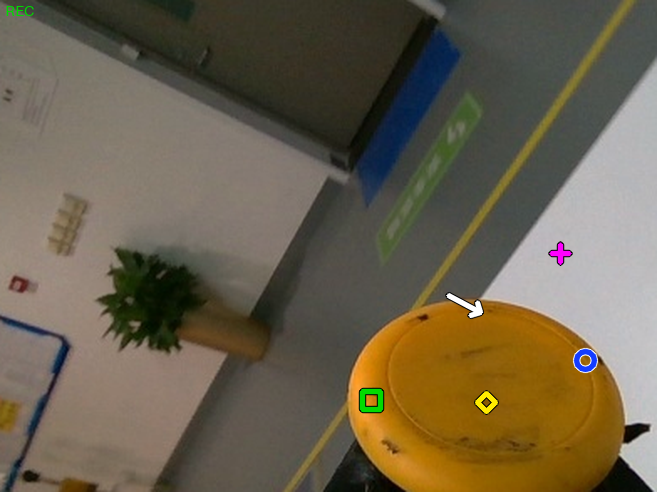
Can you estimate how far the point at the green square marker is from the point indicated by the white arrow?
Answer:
~2.2 cm
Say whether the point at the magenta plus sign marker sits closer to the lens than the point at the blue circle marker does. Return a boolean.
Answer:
false
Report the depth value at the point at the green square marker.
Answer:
~8.1 cm
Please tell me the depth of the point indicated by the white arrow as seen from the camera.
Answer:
~9.2 cm
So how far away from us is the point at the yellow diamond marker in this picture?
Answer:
~8.0 cm
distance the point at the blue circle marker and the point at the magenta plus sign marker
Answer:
~36.6 cm
